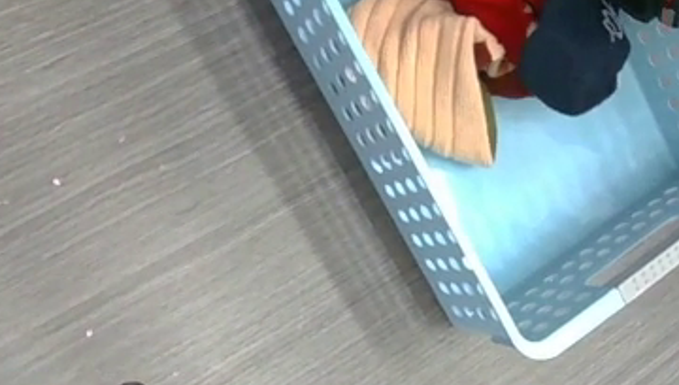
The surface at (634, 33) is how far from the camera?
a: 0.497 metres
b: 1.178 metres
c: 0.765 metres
a
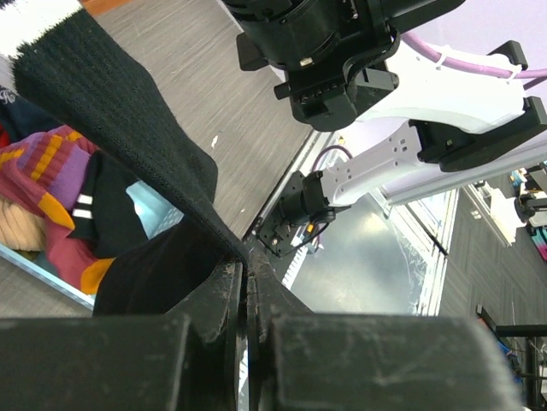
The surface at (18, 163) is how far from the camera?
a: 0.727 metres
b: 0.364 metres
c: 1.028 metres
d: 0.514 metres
b
